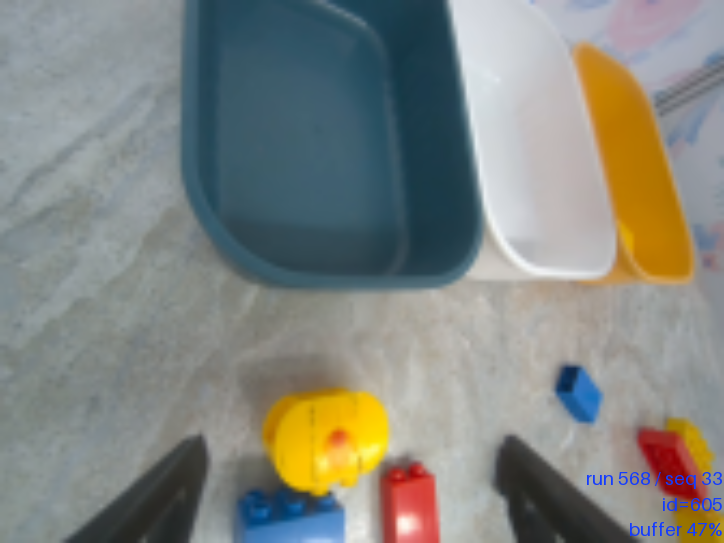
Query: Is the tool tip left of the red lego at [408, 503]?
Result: yes
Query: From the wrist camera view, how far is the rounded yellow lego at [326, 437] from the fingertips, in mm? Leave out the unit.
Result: 65
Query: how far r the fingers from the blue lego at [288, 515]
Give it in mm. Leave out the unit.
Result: 76
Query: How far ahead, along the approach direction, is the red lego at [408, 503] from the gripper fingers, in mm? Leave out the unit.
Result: 45
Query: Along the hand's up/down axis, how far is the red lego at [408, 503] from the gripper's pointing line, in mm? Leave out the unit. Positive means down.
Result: 107
